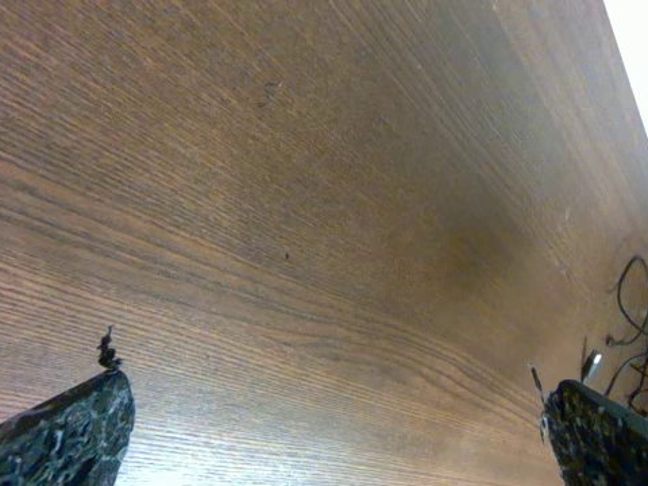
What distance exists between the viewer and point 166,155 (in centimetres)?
19.2

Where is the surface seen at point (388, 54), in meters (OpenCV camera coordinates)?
(0.038, -0.112, 0.259)

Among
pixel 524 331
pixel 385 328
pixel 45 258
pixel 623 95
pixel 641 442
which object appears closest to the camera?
pixel 641 442

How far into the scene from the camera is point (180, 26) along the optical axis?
186 mm

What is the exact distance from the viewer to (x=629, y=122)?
51.9 centimetres

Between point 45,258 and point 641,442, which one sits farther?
point 45,258

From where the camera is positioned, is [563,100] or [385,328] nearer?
[385,328]

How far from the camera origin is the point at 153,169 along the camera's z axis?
189mm

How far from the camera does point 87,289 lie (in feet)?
0.60

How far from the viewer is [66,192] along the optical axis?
172mm

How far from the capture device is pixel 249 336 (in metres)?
0.23

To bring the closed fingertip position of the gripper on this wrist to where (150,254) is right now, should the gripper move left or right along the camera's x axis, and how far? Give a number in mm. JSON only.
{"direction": "left", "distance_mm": 80}

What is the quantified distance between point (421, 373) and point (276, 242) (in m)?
0.17

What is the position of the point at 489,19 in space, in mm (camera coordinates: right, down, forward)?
(121, -164, 313)

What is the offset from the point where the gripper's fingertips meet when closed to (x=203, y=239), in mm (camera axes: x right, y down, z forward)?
(-61, -35, 113)

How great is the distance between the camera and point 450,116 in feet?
0.99

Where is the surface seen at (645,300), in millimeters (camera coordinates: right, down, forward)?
(540, 96, 698)

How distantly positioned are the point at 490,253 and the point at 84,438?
34.2 cm

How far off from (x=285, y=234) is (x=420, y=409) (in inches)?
7.78

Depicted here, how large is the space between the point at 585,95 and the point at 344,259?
34.3cm

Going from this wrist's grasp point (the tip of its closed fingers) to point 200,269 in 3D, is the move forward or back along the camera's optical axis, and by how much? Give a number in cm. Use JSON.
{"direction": "forward", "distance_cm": 11.5}

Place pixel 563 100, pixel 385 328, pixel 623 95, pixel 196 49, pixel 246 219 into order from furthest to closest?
pixel 623 95
pixel 563 100
pixel 385 328
pixel 246 219
pixel 196 49

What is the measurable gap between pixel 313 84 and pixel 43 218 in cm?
13.8

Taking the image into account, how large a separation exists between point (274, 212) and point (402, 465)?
237mm

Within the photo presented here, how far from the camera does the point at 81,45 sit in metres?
0.17

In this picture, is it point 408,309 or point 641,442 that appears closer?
point 641,442

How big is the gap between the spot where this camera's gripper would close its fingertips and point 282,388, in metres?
0.17
